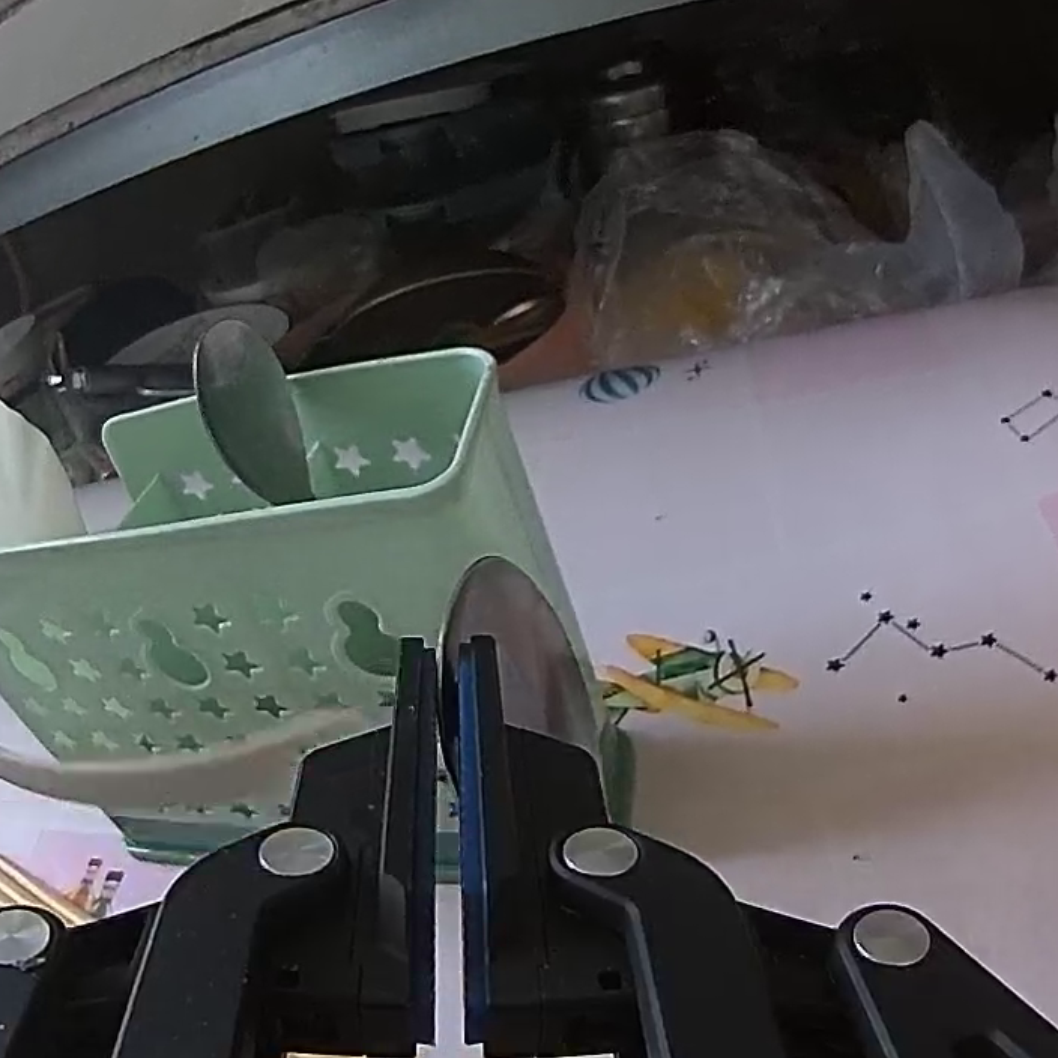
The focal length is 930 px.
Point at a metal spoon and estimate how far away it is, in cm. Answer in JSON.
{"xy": [238, 382], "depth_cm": 21.6}
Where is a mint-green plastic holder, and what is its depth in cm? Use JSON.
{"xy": [212, 619], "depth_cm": 20.7}
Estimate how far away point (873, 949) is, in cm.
6.3
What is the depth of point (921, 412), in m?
0.351
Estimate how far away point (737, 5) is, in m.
0.705
